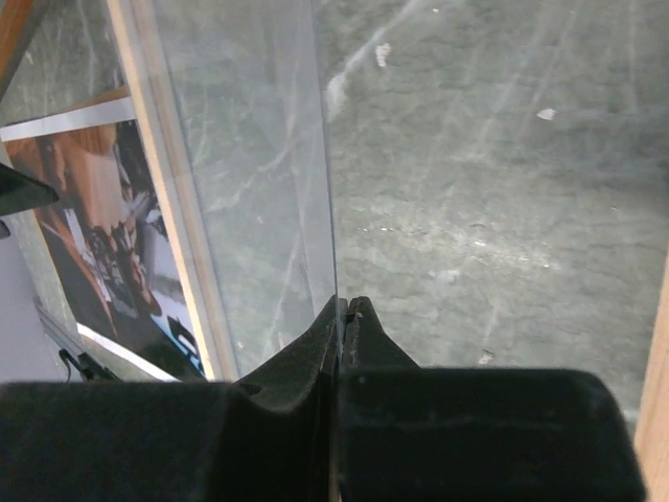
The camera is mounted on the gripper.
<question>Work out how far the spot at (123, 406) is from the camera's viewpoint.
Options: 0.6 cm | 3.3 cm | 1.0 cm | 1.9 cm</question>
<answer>3.3 cm</answer>
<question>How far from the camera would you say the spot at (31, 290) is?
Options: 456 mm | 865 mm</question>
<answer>865 mm</answer>
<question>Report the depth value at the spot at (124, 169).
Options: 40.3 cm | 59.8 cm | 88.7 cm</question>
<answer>40.3 cm</answer>
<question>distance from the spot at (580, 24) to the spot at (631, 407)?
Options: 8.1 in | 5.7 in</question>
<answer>5.7 in</answer>
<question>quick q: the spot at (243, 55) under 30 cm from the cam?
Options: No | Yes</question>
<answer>Yes</answer>
